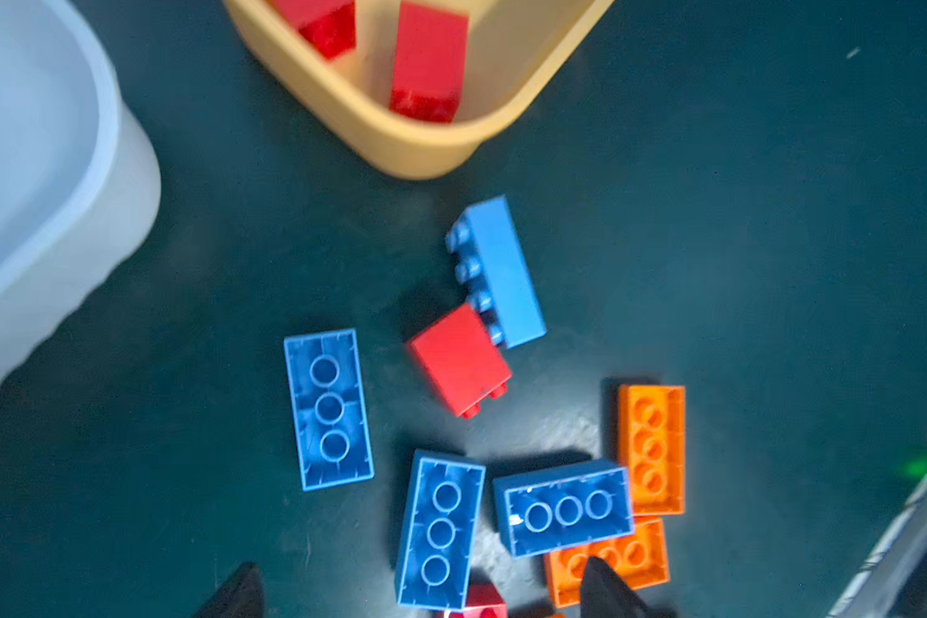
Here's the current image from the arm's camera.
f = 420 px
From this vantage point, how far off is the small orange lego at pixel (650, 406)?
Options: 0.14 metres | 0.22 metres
0.22 metres
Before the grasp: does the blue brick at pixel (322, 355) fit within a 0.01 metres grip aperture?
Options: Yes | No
No
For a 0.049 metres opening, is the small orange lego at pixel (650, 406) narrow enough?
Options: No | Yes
Yes
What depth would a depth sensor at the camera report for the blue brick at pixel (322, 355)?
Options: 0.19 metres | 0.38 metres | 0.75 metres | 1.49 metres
0.19 metres
